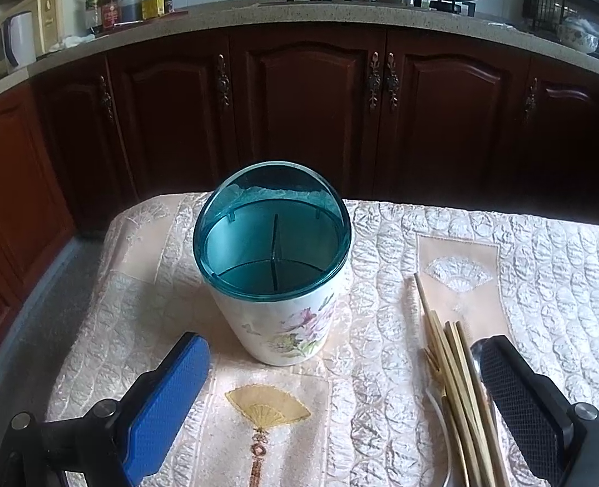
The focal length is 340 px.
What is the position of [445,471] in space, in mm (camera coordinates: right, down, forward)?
(107, 179, 206)

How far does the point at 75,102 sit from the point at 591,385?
1.37m

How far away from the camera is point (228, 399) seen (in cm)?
27.1

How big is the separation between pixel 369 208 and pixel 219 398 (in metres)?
0.26

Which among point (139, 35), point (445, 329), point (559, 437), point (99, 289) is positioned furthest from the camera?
point (139, 35)

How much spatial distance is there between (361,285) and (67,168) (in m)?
1.22

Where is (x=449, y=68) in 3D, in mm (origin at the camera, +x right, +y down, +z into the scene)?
(367, -451, 729)

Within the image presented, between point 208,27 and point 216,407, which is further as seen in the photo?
point 208,27

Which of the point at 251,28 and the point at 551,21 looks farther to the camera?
the point at 551,21

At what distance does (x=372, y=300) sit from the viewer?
0.35m

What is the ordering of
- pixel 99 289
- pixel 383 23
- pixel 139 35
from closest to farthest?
1. pixel 99 289
2. pixel 383 23
3. pixel 139 35

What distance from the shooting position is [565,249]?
0.34m

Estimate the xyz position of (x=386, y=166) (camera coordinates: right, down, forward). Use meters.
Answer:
(0.245, -0.220, 0.938)

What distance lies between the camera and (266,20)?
70.2 cm

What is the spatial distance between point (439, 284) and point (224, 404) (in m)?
0.25

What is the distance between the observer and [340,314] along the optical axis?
340 millimetres

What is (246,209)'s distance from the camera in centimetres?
29.7

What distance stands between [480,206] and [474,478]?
946 mm

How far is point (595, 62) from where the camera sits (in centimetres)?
58.1

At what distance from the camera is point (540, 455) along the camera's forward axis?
0.06 metres

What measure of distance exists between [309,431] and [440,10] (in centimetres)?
115.4

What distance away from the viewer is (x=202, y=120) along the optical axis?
35.84 inches

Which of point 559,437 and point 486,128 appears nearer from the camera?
point 559,437
